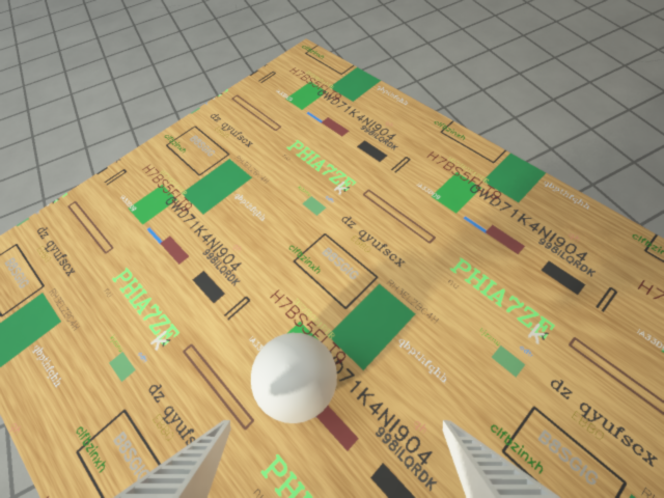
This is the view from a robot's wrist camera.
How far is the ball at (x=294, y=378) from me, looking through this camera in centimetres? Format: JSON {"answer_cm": 18.5}
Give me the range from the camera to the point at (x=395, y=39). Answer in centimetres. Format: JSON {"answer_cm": 38.7}
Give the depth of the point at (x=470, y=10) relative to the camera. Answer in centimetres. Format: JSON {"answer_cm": 40.3}
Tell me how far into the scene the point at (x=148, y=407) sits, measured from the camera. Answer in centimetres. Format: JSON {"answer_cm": 22.6}
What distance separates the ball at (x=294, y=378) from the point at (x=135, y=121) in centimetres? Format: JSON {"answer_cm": 29.5}
